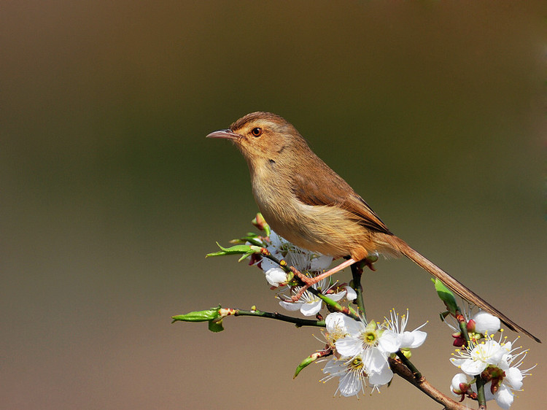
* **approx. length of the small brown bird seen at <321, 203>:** 0.136 m.
